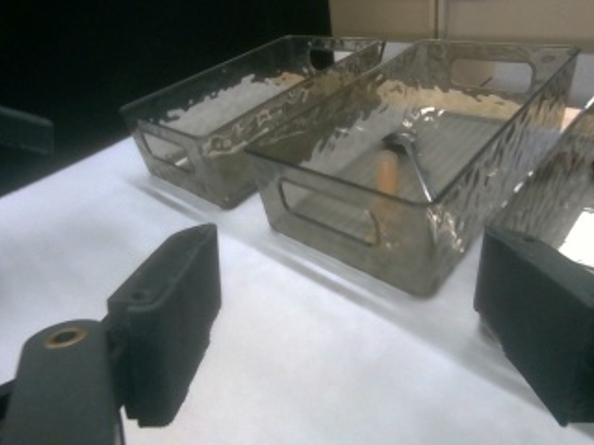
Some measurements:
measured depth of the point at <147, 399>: 7 centimetres.
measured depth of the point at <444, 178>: 35 centimetres.
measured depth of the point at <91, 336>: 6 centimetres.
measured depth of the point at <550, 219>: 27 centimetres.
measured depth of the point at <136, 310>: 6 centimetres.
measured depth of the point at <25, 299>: 33 centimetres.
